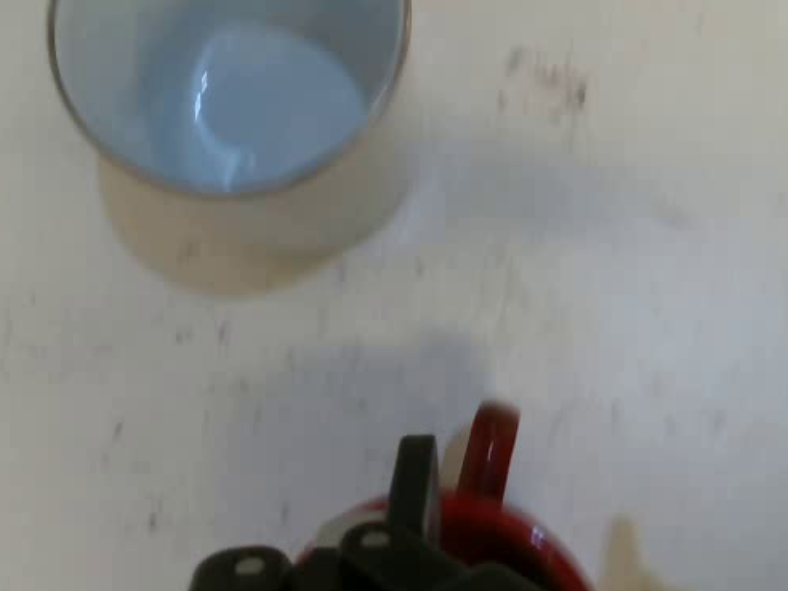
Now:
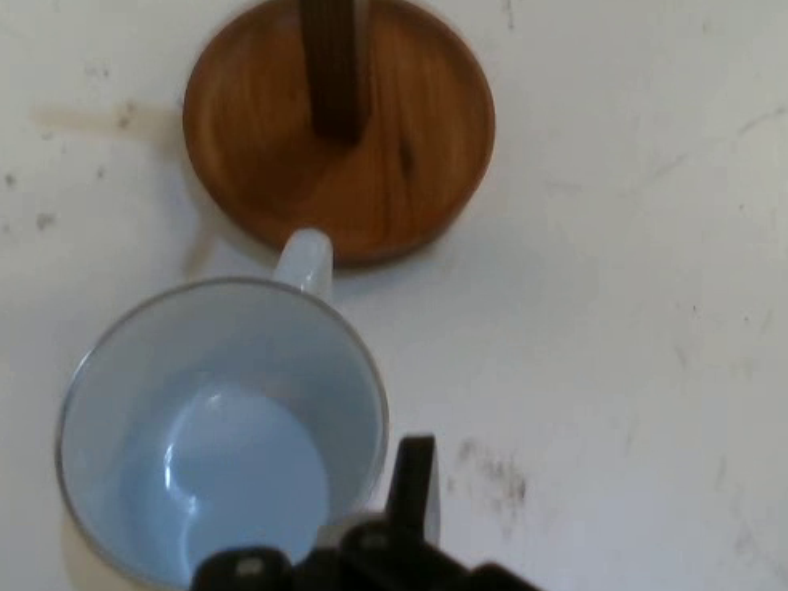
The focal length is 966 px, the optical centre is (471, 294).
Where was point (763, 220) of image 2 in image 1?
out of view
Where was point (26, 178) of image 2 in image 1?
out of view
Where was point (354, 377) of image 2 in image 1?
out of view
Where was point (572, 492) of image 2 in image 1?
[637, 90]
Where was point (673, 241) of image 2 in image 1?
out of view
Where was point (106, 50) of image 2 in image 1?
out of view
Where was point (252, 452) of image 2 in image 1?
[282, 89]
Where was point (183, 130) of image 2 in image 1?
out of view
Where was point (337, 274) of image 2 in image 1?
out of view
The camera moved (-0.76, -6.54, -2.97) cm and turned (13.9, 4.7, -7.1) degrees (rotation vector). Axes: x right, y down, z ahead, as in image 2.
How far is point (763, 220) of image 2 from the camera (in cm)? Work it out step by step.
In image 1: out of view, so can't triangulate
Depth ≈ 48.0 cm
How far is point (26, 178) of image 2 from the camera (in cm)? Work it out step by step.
In image 1: out of view, so can't triangulate
Depth ≈ 46.3 cm
